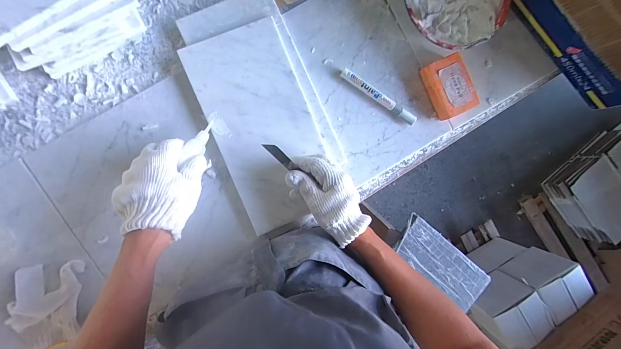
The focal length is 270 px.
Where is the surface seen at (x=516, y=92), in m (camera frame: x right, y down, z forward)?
(0.378, -0.149, 0.499)

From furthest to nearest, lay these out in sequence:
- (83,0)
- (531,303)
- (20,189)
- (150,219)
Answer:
1. (531,303)
2. (20,189)
3. (83,0)
4. (150,219)

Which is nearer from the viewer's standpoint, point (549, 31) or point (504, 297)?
point (549, 31)

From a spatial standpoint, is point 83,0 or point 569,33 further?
point 569,33

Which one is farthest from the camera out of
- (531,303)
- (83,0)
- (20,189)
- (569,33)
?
(531,303)

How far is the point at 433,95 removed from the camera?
0.455 meters

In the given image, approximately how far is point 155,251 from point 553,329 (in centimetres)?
119.7

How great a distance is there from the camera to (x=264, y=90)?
1.373 feet

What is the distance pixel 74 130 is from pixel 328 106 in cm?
39.5

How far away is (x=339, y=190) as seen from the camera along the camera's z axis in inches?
14.31

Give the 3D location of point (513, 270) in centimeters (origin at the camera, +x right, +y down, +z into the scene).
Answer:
(73.5, 34.8, 98.7)

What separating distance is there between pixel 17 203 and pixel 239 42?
410mm

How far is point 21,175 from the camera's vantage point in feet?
1.327

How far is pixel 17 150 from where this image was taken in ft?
1.359

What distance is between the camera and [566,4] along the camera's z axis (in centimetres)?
41.7

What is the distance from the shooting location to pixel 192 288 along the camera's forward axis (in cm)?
34.7

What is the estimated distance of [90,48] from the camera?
395mm

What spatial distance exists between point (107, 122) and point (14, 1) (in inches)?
6.59

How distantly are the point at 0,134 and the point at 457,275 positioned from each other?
914 millimetres

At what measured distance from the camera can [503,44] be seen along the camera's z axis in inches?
18.98

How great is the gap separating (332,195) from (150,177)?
221 millimetres

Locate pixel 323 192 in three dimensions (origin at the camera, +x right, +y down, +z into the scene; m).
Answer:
(0.018, 0.024, 0.370)
